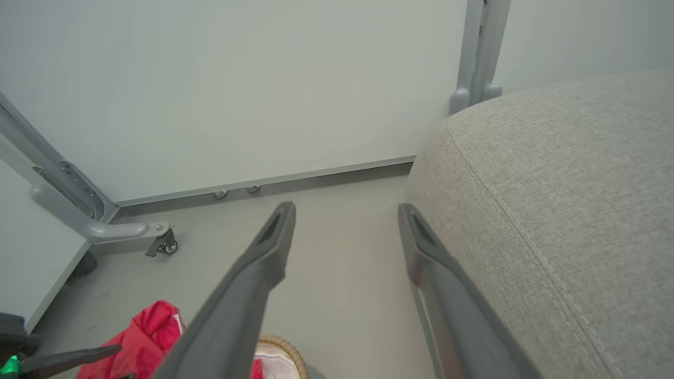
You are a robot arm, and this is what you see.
### Using depth, how far is pixel column 74, row 308 from the small castor at column 167, row 246?
[1] 0.49 meters
[2] 0.94 meters
[3] 0.25 meters
[4] 0.13 meters
[3]

### Could you work out the distance between pixel column 93, row 61 and pixel column 172, row 322?
[1] 0.26 meters
[2] 0.50 meters
[3] 0.99 meters
[4] 0.13 meters
[2]

### Is pixel column 93, row 61 nearer to the camera than the small castor at column 167, row 246, or the other way round?
[1] pixel column 93, row 61
[2] the small castor at column 167, row 246
[1]

### Would you say pixel column 315, row 174 sits under 1.1 meters away from the camera?
[1] No
[2] Yes
[2]

